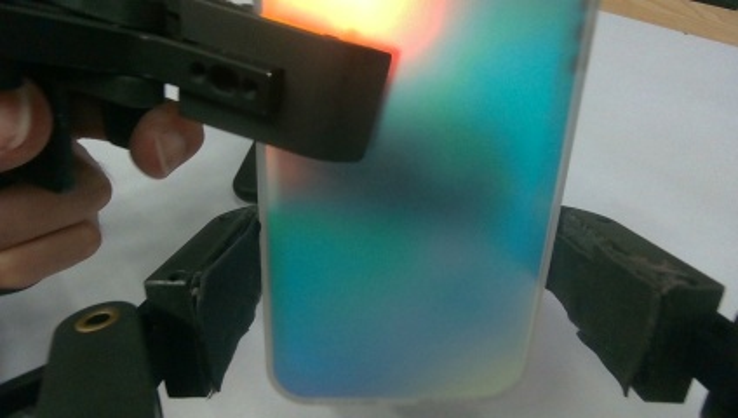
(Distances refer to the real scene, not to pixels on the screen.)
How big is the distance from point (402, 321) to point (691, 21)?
1.356ft

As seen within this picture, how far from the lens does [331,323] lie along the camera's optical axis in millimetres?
82

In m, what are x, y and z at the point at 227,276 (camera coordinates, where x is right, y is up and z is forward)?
(-0.027, -0.013, 0.073)

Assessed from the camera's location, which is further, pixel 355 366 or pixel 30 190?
pixel 30 190

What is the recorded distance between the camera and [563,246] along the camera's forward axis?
83 millimetres

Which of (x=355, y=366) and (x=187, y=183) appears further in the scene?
(x=187, y=183)

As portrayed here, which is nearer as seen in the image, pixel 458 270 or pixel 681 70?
pixel 458 270

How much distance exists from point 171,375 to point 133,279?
0.557 ft

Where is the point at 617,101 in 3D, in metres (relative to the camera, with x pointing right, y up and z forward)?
(0.168, 0.072, 0.253)

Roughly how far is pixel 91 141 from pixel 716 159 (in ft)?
1.365

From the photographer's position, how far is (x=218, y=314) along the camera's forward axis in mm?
70

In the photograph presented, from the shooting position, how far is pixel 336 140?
0.072 m

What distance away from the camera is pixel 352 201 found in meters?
0.084

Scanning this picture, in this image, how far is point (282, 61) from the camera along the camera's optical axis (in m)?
0.068

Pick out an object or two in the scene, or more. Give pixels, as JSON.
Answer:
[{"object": "case", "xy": [418, 229]}]

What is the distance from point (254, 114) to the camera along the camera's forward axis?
0.072 metres

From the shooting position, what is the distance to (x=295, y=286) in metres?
0.079

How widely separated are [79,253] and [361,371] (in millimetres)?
105
